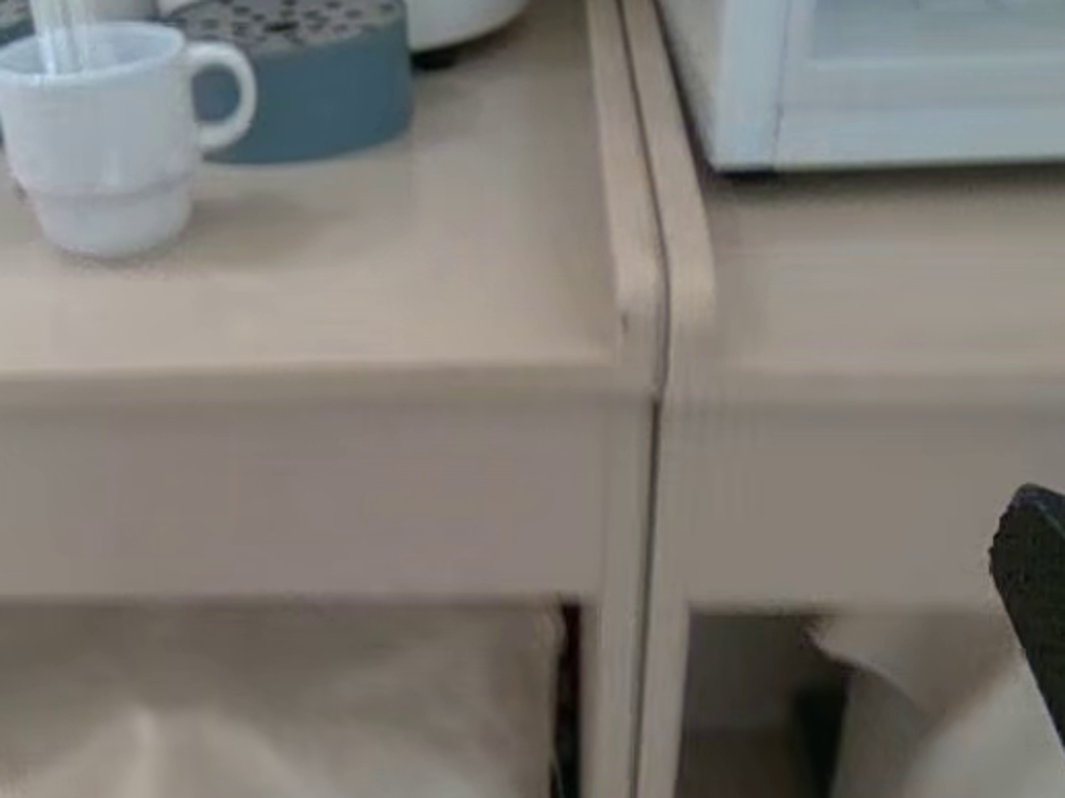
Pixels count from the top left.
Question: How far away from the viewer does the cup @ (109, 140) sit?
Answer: Approximately 49.7 centimeters

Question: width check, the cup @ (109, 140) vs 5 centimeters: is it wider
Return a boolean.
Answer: True

